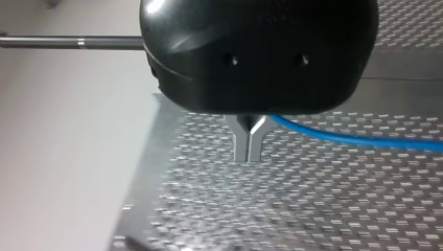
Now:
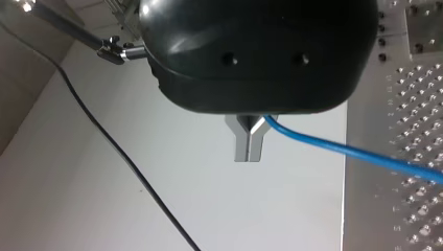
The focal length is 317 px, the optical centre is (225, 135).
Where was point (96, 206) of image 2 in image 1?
out of view
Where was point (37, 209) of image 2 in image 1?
out of view
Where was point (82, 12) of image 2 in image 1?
out of view
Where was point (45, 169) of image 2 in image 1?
out of view
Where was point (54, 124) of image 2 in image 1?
out of view
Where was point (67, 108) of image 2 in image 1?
out of view
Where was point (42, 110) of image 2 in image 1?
out of view
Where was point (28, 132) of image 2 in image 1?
out of view
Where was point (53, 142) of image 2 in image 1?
out of view
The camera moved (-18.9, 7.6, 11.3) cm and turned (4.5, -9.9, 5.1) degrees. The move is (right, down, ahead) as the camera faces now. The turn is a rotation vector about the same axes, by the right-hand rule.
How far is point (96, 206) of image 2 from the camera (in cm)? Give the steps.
Same point in image 1: out of view, so can't triangulate
Depth ≈ 161.5 cm
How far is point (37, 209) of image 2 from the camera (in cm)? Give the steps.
Same point in image 1: out of view, so can't triangulate
Depth ≈ 179.5 cm
